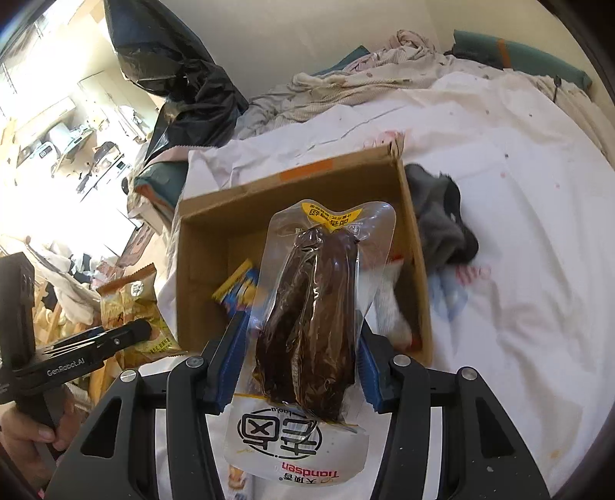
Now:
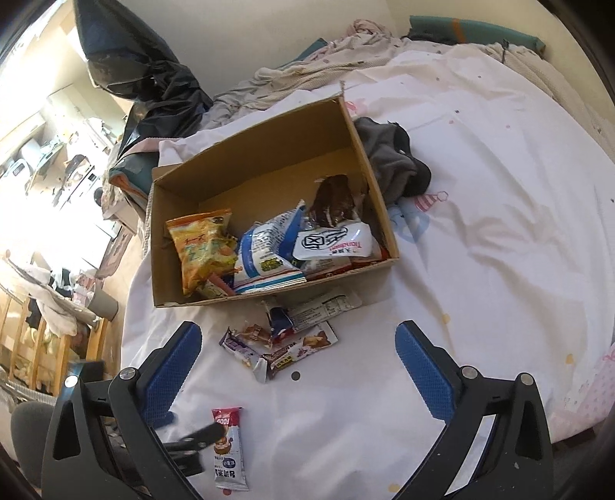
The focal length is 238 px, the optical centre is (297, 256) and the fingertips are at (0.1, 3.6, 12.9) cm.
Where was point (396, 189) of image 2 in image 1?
[440, 258]
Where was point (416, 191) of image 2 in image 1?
[460, 260]
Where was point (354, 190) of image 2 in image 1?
[396, 255]
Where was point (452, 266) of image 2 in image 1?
[479, 353]
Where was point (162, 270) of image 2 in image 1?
[187, 311]
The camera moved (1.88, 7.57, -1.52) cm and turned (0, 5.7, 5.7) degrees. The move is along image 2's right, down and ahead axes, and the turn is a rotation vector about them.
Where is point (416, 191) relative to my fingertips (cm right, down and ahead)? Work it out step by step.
Match in image 1: (460, 260)
Lens distortion: too large to triangulate
Estimated depth ≈ 28.4 cm
Right of the camera ≈ 16.1 cm
Down from the camera ≈ -8.7 cm
Offset = (right, down, depth) - fingertips = (16.1, -8.7, 28.4) - (0.1, 3.6, 12.9) = (16.0, -12.3, 15.5) cm
Would closing now pinch that exact spot? no
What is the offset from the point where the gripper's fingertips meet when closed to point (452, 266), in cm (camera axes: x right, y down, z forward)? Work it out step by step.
Match in image 1: (479, 353)
Lens distortion: too large to triangulate
Estimated depth ≈ 22.3 cm
Right of the camera ≈ 17.3 cm
Down from the camera ≈ 1.2 cm
Offset = (right, down, depth) - fingertips = (17.3, 1.2, 22.3) - (0.1, 3.6, 12.9) = (17.2, -2.4, 9.4) cm
Would closing now pinch that exact spot? no
